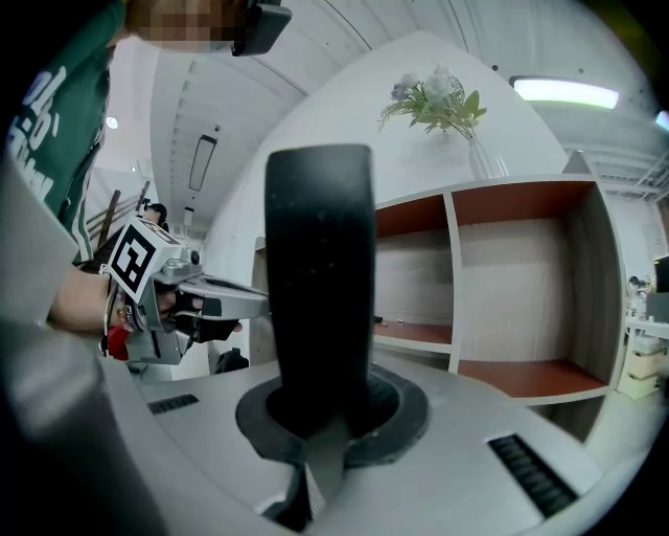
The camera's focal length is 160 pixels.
How much is the distance from the point at column 399, row 329 to the point at column 433, row 277? Report lengths in centimetres.

13.9 cm

How much is the distance from the point at column 259, row 173 to the point at column 433, row 250? Report lengths in centimetres.

163.6 cm

How much is the distance from the point at column 296, row 127 to the point at column 468, row 297? Report lengths in centimetres.

152.6 cm

Can you see whether the point at column 259, row 173 or the point at column 468, row 297 is farther from the camera?

the point at column 259, row 173

Which is the far one, the point at column 350, row 140 or the point at column 433, row 250?

the point at column 350, row 140

Quick sanity check: the point at column 399, row 329 more than 10 cm out from the camera?

yes

Is the point at column 296, row 127 located more distant from the camera compared to the point at column 433, row 277?

yes

